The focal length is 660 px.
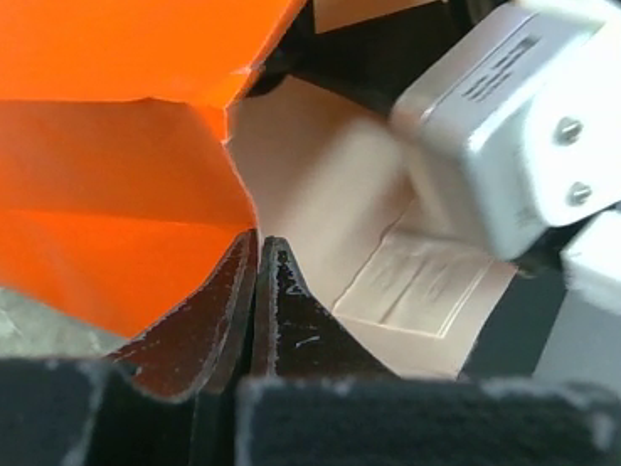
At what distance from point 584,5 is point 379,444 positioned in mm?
124

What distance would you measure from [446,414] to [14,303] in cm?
33.9

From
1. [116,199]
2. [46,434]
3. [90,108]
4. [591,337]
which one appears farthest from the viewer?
[591,337]

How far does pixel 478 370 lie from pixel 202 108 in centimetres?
34.2

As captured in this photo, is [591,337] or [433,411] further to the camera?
[591,337]

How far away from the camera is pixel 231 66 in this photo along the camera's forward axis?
116 mm

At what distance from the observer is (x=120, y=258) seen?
0.615 feet

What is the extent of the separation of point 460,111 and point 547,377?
1.159ft

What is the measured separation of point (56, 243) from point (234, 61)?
0.11 m

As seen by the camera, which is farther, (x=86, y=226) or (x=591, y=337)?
(x=591, y=337)

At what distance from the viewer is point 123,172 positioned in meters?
0.15

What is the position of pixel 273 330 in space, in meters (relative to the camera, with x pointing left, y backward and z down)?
(0.005, -0.092, 0.013)

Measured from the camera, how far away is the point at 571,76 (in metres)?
0.12

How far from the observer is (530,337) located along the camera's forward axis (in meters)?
0.44

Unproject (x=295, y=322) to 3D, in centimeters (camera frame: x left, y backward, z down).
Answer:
(0.2, -9.6, 1.3)

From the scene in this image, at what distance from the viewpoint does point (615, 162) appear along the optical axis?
14.0cm

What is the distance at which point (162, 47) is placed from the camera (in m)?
0.13

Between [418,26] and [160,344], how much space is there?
0.693 ft

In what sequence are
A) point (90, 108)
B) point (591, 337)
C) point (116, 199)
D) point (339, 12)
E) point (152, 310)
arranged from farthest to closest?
point (591, 337)
point (339, 12)
point (152, 310)
point (116, 199)
point (90, 108)

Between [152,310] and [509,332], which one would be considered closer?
[152,310]

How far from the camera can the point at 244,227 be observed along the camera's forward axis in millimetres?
150

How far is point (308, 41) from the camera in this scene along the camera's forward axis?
284 mm

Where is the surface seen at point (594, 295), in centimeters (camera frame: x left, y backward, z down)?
(-6.4, -15.1, 1.4)
